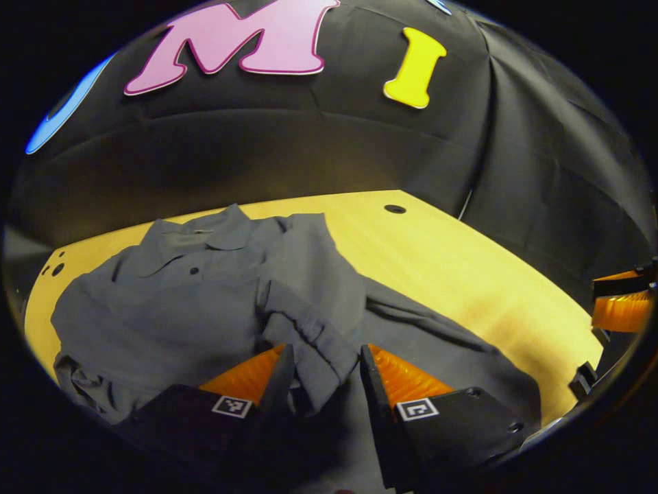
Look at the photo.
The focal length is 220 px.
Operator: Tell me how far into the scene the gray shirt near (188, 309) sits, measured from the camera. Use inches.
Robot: 7.7 inches.
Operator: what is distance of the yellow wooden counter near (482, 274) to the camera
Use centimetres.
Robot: 29.6 centimetres.
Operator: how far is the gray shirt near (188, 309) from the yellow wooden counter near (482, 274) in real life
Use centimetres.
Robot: 42.0 centimetres.
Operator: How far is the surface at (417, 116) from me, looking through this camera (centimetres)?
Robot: 43.2 centimetres.
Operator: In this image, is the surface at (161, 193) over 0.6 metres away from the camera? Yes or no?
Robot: No.
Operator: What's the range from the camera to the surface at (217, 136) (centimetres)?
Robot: 32.2 centimetres.
